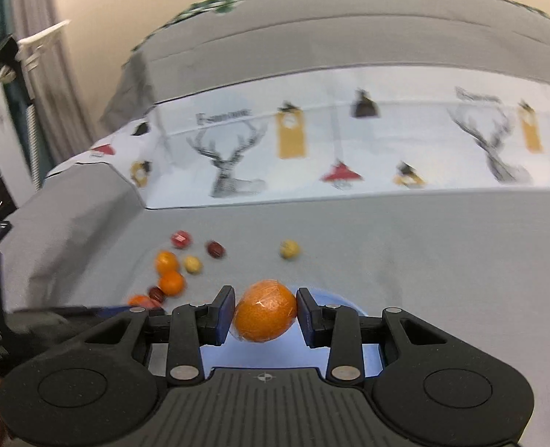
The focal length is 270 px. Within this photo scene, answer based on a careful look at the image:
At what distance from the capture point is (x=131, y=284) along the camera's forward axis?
392 millimetres

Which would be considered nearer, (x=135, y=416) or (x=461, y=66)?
(x=135, y=416)

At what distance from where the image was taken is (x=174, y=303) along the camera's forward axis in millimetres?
353

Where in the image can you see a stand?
(29, 93)

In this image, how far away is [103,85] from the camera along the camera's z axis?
0.792 meters

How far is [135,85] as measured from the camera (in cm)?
67.0

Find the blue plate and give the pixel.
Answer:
(372,361)

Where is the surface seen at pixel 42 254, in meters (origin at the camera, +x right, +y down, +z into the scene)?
(-0.357, 0.046, 0.308)

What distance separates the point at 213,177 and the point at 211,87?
21.8 cm

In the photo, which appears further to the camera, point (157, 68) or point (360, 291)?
point (157, 68)

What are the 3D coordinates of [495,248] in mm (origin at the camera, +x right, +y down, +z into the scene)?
(329, 34, 309)

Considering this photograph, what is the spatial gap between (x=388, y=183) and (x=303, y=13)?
1.395 ft

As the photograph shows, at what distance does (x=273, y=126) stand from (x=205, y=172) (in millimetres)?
190

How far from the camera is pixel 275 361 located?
0.258 metres

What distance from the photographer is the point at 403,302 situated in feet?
0.946

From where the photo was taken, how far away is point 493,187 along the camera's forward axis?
1.370 feet

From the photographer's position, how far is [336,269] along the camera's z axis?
0.356m

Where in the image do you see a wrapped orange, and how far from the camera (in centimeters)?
(264, 311), 13.2 centimeters

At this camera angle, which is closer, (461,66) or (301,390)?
(301,390)

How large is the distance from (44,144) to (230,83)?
69.6 cm
